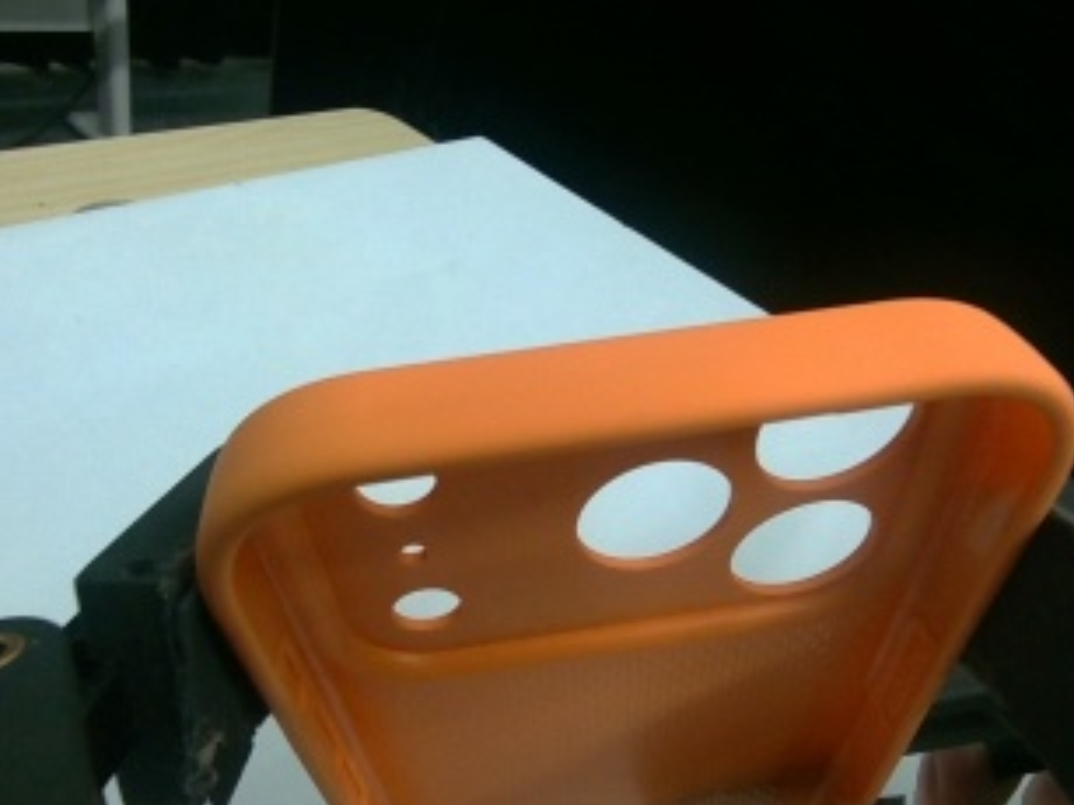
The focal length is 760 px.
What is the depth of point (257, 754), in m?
0.190
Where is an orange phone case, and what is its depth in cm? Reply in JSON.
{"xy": [537, 673], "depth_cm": 8.7}
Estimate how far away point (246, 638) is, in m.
0.065
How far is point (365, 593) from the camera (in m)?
0.076
